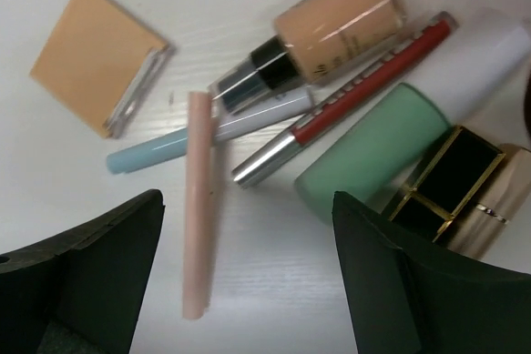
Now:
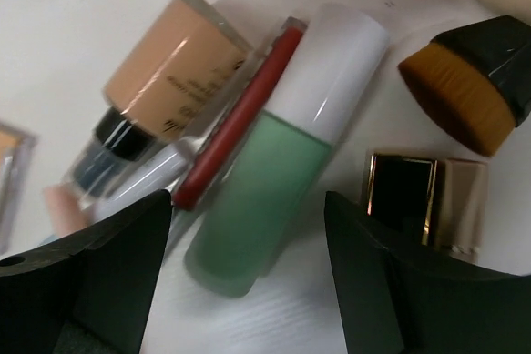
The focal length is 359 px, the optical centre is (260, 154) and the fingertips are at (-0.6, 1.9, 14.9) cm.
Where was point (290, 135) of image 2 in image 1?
[423, 107]
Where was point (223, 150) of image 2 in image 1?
[347, 105]
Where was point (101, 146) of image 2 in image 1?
[255, 68]
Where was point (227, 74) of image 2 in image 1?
[378, 40]
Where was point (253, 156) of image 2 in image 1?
[380, 118]
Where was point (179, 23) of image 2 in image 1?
out of view
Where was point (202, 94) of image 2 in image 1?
[355, 51]
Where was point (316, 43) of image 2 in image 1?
[465, 40]
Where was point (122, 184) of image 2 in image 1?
[251, 107]
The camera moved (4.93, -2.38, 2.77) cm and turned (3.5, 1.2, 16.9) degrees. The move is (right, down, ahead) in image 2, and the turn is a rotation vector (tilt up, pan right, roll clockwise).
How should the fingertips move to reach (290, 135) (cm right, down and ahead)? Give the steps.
Match in image 1: (423, 107)
Lens distortion: small
With the camera's turn undone = (423, 107) rotated by (-3.5, -1.2, -16.9) degrees = (395, 86)
Disparity in x = 395 - 290 = 105 px
Pixels from centre = 395 - 260 = 135 px
Depth = (focal length * move right - pixels from centre * move ahead) / disparity = (359 * 4.93 - 135 * 2.77) / 105 = (1769.87 - 373.95) / 105 = 1395.92 / 105 = 13.3 cm
Right of the camera = (x - centre x) * depth / focal length = (290 - 260) * 13.3 / 359 = 1.1 cm
Down from the camera = (y - centre y) * depth / focal length = (135 - 154) * 13.3 / 359 = -0.7 cm
From the fingertips = (right, down, depth) - fingertips = (1.1, -0.7, 13.3) - (-0.6, 1.9, 14.9) = (1.7, -2.6, -1.6) cm
Would closing now pinch that exact spot? no
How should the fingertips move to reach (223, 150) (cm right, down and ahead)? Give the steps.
Match in image 1: (347, 105)
Lens distortion: small
With the camera's turn undone = (347, 105) rotated by (-3.5, -1.2, -16.9) degrees = (324, 105)
Disparity in x = 324 - 223 = 101 px
Pixels from centre = 324 - 260 = 64 px
Depth = (focal length * move right - pixels from centre * move ahead) / disparity = (359 * 4.93 - 64 * 2.77) / 101 = (1769.87 - 177.28) / 101 = 1592.59 / 101 = 15.8 cm
Right of the camera = (x - centre x) * depth / focal length = (223 - 260) * 15.8 / 359 = -1.6 cm
Down from the camera = (y - centre y) * depth / focal length = (150 - 154) * 15.8 / 359 = -0.2 cm
From the fingertips = (right, down, depth) - fingertips = (-1.6, -0.2, 15.8) - (-0.6, 1.9, 14.9) = (-1.0, -2.1, 0.9) cm
Would closing now pinch that exact spot? no
